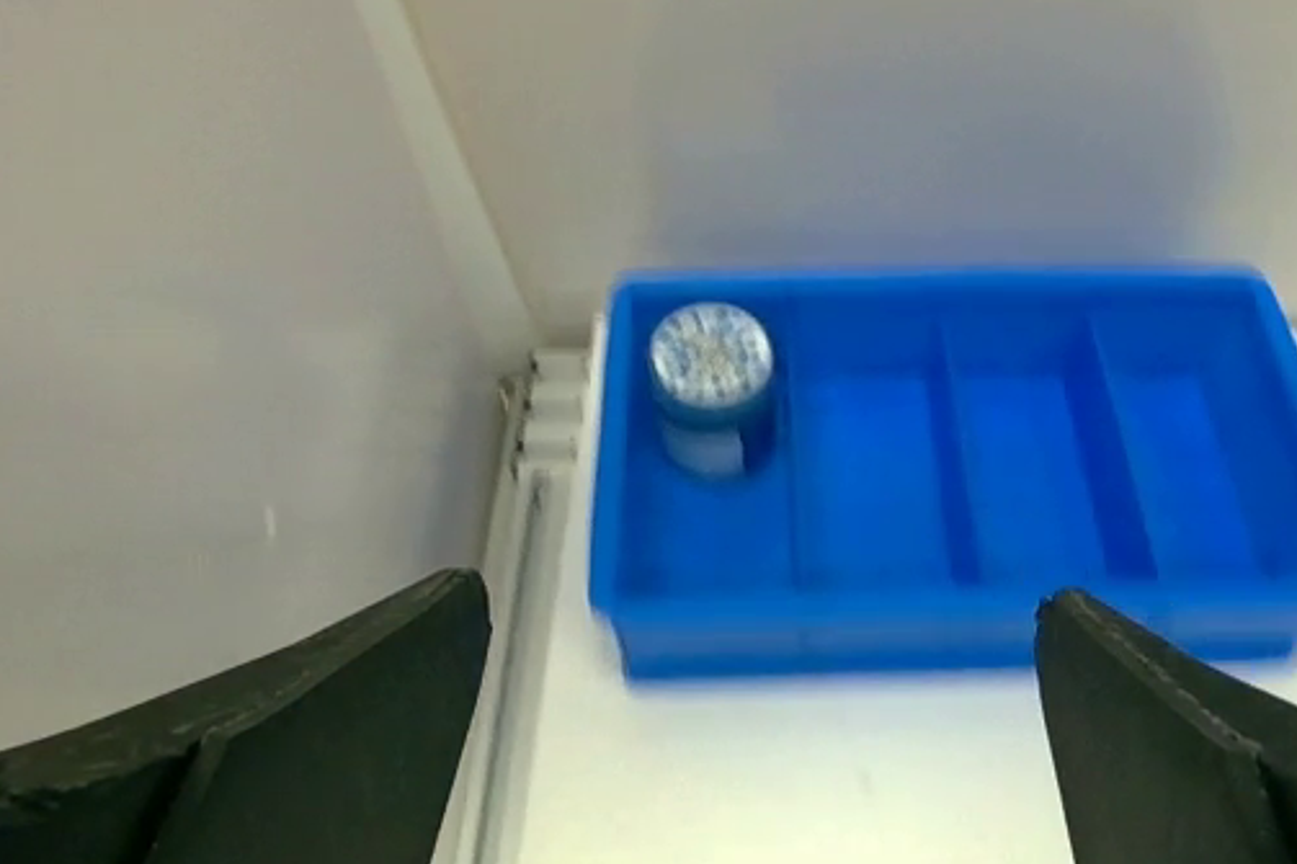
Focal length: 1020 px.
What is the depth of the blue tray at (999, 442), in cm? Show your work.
Actual size: about 20.7 cm
Edge pixels: (977, 271), (990, 665)
Apparent size = sqrt((990 - 977)^2 + (665 - 271)^2) = 394 px
Depth = focal length * actual size / apparent size = 1020 * 20.7 / 394 = 53.6 cm
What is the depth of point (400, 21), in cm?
44.4
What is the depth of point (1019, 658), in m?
0.492
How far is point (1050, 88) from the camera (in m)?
0.490
